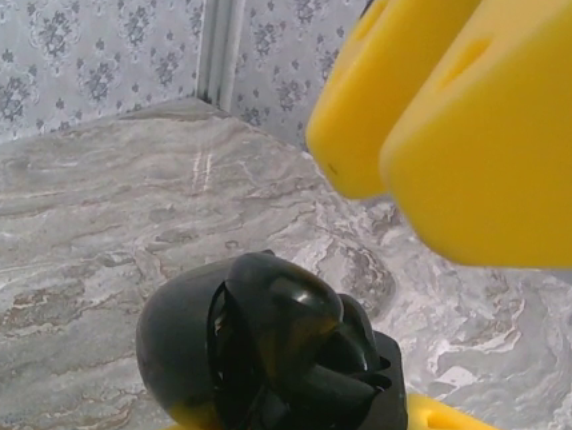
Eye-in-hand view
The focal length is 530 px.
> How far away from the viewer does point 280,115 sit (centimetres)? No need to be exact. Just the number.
81
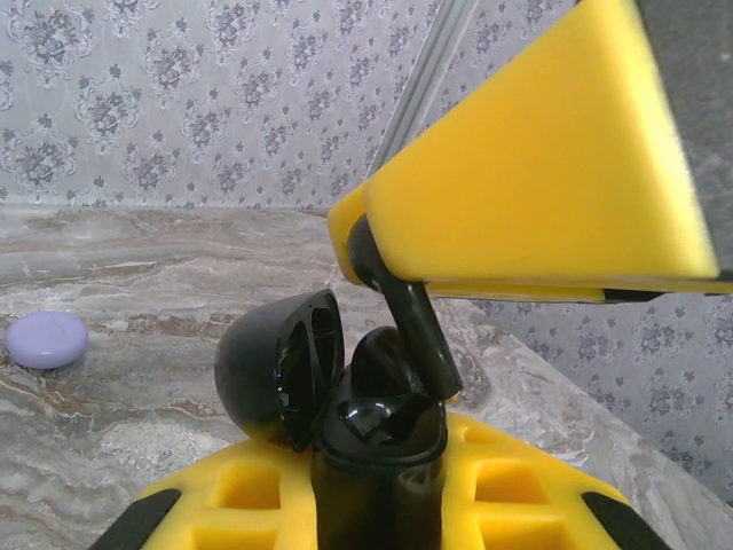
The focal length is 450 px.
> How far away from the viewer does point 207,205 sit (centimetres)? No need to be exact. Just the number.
65
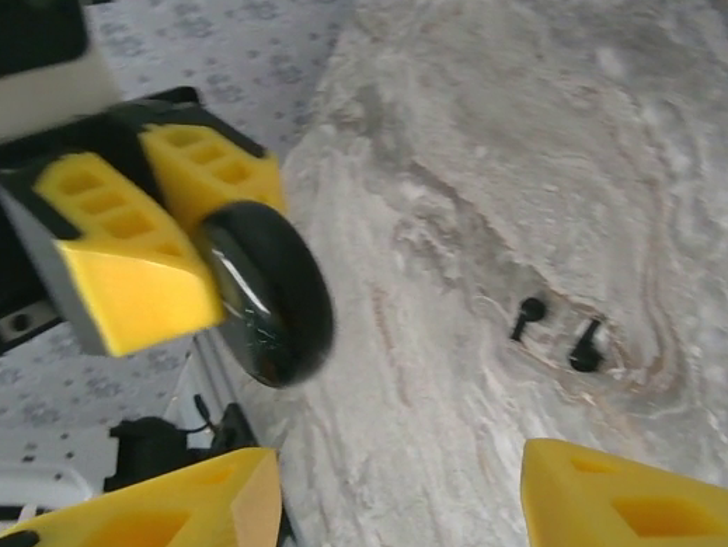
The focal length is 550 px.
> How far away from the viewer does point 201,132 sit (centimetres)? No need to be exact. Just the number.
17
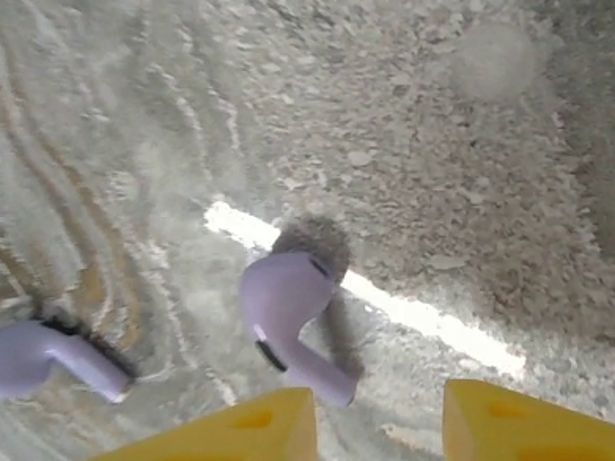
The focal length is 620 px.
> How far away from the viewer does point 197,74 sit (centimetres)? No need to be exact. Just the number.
11
